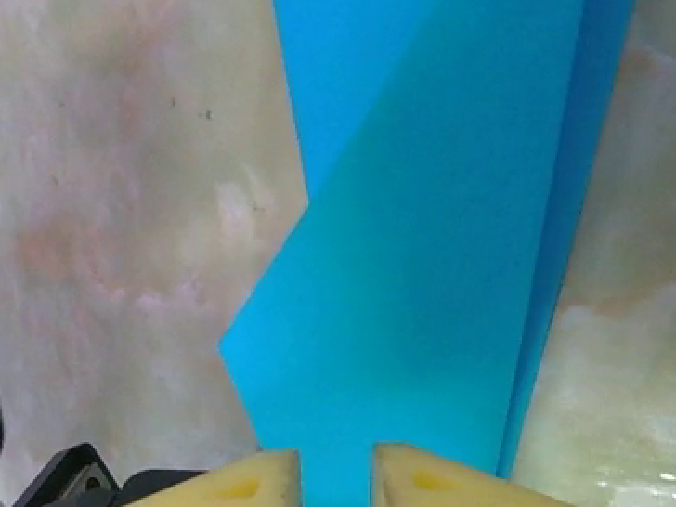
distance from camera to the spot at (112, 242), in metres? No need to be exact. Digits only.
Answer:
0.24
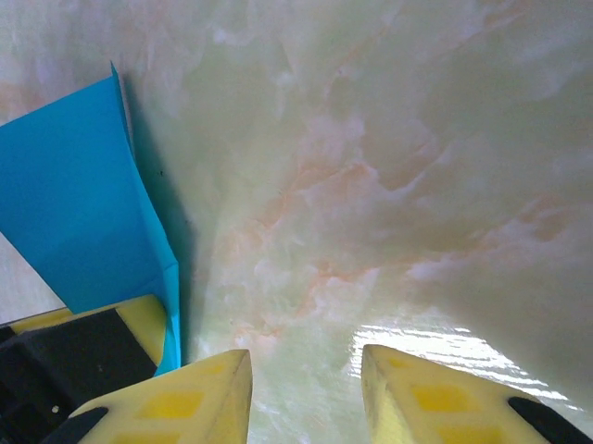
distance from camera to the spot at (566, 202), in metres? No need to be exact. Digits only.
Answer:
0.08
